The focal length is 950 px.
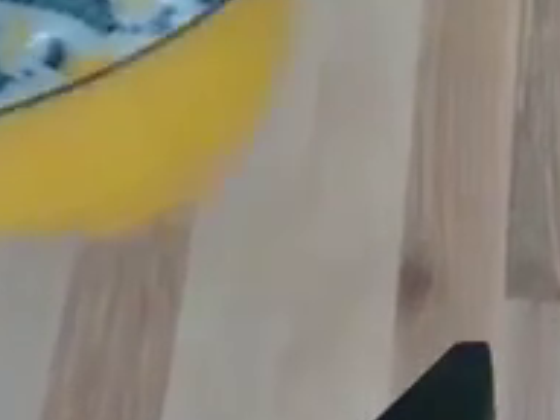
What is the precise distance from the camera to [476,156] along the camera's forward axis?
0.400m

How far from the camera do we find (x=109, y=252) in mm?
411

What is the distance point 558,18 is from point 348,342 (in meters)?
0.173

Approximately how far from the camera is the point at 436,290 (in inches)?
15.11

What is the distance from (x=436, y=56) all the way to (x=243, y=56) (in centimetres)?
22.6

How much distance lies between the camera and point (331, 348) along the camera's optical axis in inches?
15.07

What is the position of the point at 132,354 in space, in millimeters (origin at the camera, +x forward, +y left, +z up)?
(395, 56, -58)

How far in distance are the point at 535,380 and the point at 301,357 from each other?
0.093 metres

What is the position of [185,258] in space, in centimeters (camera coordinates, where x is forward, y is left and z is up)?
(40.5, 3.7, -2.0)

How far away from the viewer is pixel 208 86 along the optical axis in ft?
0.669

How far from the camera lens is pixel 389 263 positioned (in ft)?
1.281

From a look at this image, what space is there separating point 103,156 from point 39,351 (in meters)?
0.221

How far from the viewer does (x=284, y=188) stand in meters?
0.408

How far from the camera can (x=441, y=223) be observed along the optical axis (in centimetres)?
39.3

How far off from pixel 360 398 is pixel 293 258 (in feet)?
0.210

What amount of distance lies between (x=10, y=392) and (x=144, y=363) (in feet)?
0.173

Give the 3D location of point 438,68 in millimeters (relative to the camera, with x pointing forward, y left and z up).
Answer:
(416, -71, 62)

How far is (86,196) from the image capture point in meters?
0.206
